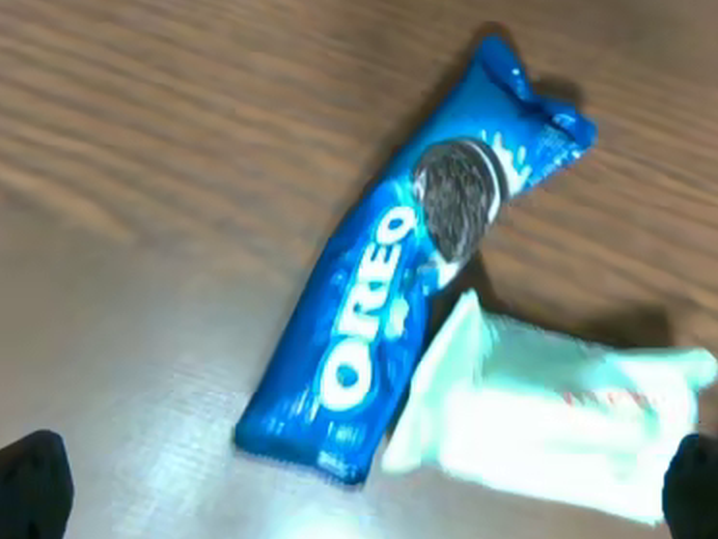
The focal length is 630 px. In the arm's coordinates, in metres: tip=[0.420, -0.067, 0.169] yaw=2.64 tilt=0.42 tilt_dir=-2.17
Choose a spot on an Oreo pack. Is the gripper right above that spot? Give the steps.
Oreo pack: at (398, 275)
Spot straight below the gripper: (345, 317)
Offset right in the picture ≈ 0.020 m
Offset up in the picture ≈ 0.018 m
Picture right, in the arm's axes = (cos(yaw), sin(yaw)) = (cos(2.64), sin(2.64)) = (-0.877, 0.481)
Picture up, in the arm's axes = (-sin(yaw), cos(yaw)) = (-0.481, -0.877)
Move = offset right × picture right + offset up × picture up = 0.020 × (-0.877, 0.481) + 0.018 × (-0.481, -0.877) = (-0.026, -0.006) m
New position = tip + move = (0.420, -0.067) + (-0.026, -0.006) = (0.394, -0.073) m
Length of the move = √((-0.026)² + (-0.006)²) = 0.027 m
Lined up (within 0.02 m)? 0.027 ≥ 0.02, so no
